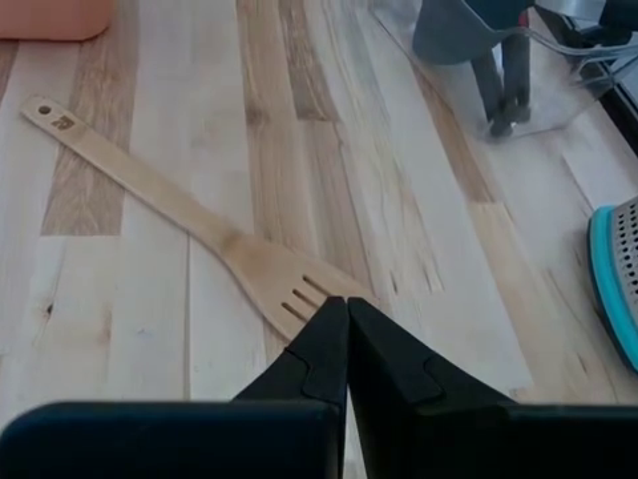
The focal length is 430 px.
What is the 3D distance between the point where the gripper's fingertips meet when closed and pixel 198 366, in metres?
0.163

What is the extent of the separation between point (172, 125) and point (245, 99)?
0.226ft

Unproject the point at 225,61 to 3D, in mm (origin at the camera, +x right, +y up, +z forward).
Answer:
(-85, 160, 387)

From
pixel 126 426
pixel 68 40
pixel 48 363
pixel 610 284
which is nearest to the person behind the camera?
pixel 126 426

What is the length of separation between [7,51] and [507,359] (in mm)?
443

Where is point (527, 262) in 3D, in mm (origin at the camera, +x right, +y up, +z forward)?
(163, -18, 343)

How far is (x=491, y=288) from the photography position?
0.321m

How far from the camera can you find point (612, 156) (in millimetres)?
444

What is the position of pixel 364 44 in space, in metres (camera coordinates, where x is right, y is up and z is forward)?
(0.047, 0.202, 0.450)

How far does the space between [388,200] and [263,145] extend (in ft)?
0.355

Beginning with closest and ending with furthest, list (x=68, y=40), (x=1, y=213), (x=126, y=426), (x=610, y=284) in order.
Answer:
(x=126, y=426), (x=1, y=213), (x=610, y=284), (x=68, y=40)

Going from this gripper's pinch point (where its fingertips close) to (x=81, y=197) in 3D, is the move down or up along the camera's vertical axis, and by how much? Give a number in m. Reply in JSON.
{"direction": "up", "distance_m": 0.047}

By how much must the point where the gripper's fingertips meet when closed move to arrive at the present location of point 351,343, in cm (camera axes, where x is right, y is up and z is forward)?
(-0.1, -0.2, -2.4)

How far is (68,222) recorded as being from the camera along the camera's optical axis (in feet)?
0.888

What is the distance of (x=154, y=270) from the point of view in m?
0.267

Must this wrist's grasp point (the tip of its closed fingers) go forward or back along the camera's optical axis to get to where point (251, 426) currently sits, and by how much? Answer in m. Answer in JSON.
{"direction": "back", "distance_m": 0.075}

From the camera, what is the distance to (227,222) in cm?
29.8

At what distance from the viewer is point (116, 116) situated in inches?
12.79

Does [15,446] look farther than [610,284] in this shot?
No

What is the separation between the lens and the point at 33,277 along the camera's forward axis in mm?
247

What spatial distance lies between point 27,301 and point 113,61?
0.217 metres

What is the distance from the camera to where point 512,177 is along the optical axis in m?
0.392

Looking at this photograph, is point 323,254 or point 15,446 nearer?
point 15,446

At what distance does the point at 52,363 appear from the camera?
0.226 m

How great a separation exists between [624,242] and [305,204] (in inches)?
9.42

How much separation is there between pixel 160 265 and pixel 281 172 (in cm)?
11.7

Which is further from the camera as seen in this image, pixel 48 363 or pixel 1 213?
pixel 1 213
